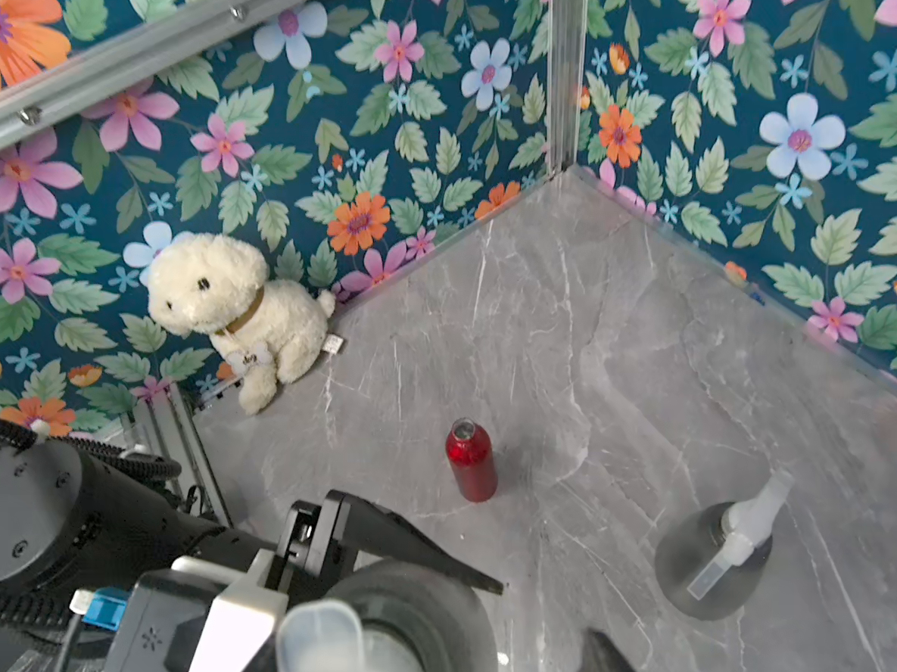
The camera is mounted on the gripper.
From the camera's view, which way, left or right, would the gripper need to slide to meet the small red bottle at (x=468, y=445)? right
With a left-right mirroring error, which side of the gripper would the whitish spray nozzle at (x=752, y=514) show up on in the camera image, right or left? left
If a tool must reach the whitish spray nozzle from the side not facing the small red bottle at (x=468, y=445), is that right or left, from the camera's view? right
